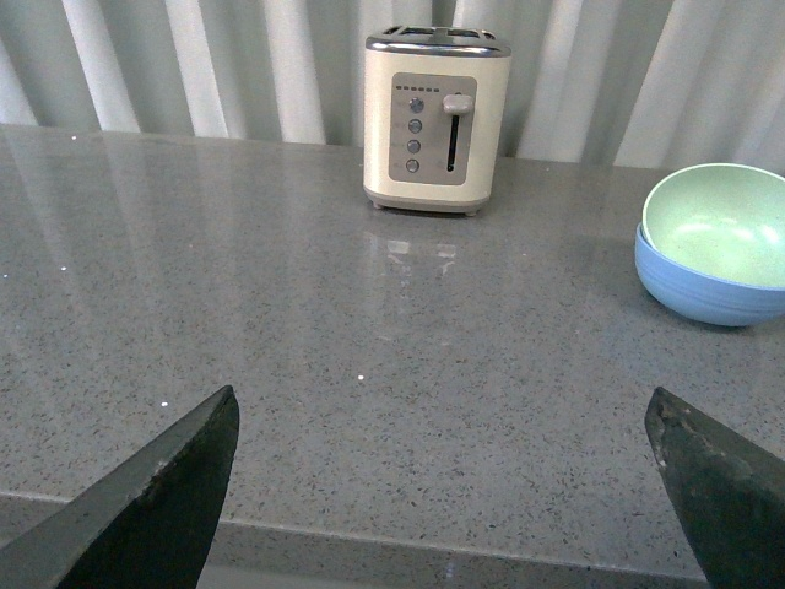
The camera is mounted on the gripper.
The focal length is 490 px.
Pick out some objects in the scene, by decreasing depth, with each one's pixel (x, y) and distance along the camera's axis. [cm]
- cream toaster: [434, 97], 49.2 cm
- light green bowl: [725, 221], 43.9 cm
- blue bowl: [691, 293], 37.6 cm

